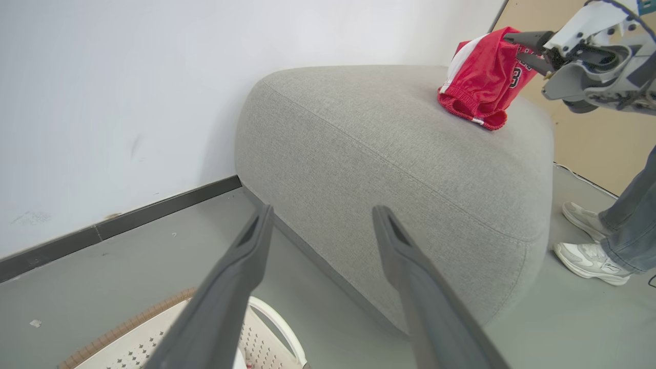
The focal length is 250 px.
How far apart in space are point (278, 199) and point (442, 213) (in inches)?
10.80

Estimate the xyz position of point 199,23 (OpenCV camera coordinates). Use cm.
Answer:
(-19.8, -23.7, 37.6)

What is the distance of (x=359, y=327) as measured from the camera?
468 millimetres

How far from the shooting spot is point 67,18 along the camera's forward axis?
268 millimetres

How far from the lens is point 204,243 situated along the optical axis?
0.512 meters

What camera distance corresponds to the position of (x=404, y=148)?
0.330 meters

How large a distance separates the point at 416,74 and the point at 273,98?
392 mm

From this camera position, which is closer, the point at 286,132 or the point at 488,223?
the point at 488,223

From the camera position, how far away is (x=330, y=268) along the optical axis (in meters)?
0.427

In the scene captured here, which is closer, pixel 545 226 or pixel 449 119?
pixel 545 226

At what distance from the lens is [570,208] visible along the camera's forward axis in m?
0.992

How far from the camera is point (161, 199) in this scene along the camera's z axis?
523 millimetres

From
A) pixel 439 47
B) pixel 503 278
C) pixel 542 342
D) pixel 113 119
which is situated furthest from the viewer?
pixel 439 47

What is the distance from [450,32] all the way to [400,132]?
0.980 meters

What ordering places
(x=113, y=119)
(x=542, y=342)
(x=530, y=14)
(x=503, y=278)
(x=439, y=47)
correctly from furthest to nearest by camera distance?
(x=530, y=14) > (x=439, y=47) > (x=542, y=342) > (x=113, y=119) > (x=503, y=278)

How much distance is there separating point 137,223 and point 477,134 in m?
0.648

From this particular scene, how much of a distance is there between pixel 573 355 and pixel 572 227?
0.616 metres

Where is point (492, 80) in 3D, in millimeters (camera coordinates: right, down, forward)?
(272, -161, 405)

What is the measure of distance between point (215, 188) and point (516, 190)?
59.8 cm

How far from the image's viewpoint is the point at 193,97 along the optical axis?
441mm

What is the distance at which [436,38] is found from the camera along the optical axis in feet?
3.220

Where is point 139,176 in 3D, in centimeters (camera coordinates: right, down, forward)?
(-35.1, -0.1, 45.7)

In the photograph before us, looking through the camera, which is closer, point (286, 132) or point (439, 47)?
point (286, 132)
